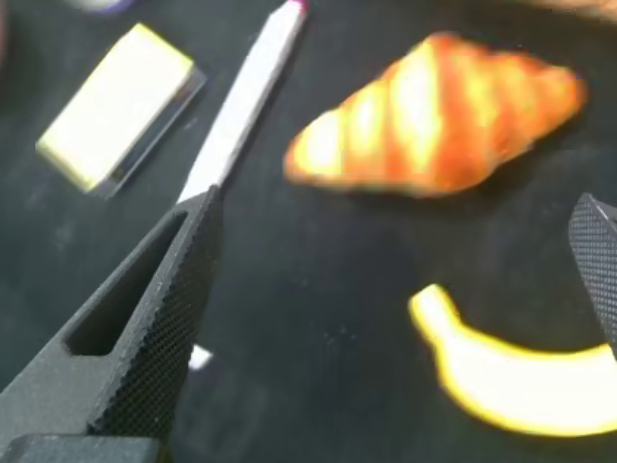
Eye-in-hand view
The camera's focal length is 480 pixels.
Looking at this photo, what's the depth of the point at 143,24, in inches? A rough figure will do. 14 in.
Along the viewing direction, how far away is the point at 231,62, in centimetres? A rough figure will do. 32 cm.
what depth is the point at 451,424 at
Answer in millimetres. 231 mm.
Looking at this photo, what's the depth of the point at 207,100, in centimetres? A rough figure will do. 32 cm.
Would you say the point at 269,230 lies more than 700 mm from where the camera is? No.
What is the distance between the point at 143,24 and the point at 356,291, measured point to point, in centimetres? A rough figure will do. 25 cm.
